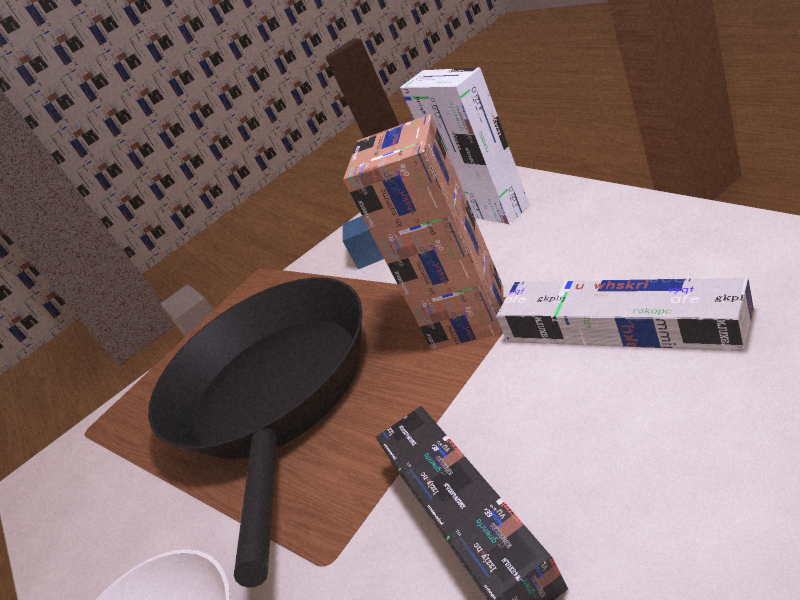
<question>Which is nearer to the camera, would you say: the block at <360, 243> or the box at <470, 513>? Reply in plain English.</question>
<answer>In this photo, of the block at <360, 243> and the box at <470, 513>, the one closer to the camera is the box.</answer>
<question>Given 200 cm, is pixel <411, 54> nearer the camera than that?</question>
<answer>no</answer>
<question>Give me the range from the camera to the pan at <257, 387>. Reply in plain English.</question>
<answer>The camera is separated from the pan at <257, 387> by 74.3 cm.</answer>
